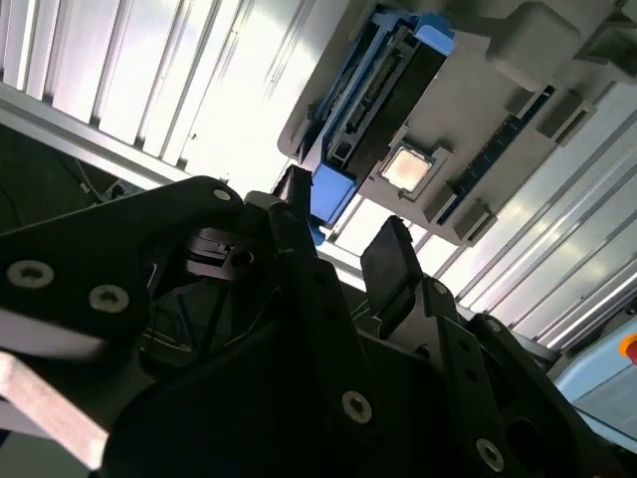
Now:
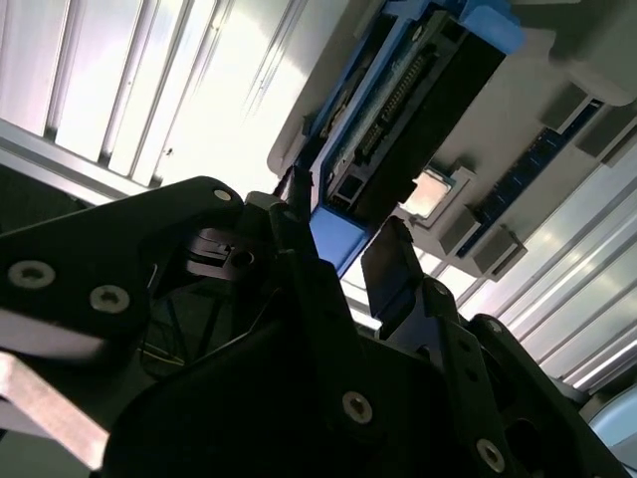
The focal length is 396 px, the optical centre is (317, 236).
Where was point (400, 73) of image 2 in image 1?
[378, 68]
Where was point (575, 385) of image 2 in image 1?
[548, 346]
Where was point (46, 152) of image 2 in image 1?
[91, 137]
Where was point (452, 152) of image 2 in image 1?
[431, 135]
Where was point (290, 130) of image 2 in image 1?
[296, 117]
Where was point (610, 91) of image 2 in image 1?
[528, 81]
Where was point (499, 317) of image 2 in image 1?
[478, 282]
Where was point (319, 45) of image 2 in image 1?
[321, 46]
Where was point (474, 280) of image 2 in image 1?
[455, 248]
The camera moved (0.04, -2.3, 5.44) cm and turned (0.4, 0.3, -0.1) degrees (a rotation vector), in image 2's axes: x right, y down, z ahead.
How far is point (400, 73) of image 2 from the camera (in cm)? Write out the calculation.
In image 1: (378, 68)
Lens distortion: small
Without the rotation = (378, 68) rotated by (-0.4, -0.3, 0.1) degrees = (376, 71)
Disparity in x = 376 − 400 = -24 px
Pixels from centre = 376 − 317 = 59 px
Depth = (focal length × move right − pixels from centre × move ahead) ÷ disparity = (396 × 0.04 − 59 × 5.44) ÷ (-24) = (15.84 − 320.96) ÷ (-24) = -305.12 ÷ (-24) = 12.7 cm
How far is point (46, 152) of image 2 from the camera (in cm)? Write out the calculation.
In image 1: (91, 137)
Lens distortion: small
Without the rotation = (91, 137) rotated by (-0.4, -0.3, 0.1) degrees = (89, 139)
Disparity in x = 89 − 46 = 43 px
Pixels from centre = 89 − 317 = -228 px
Depth = (focal length × move right − pixels from centre × move ahead) ÷ disparity = (396 × 0.04 − (-228) × 5.44) ÷ 43 = (15.84 − (-1240.32)) ÷ 43 = 1256.16 ÷ 43 = 29.2 cm
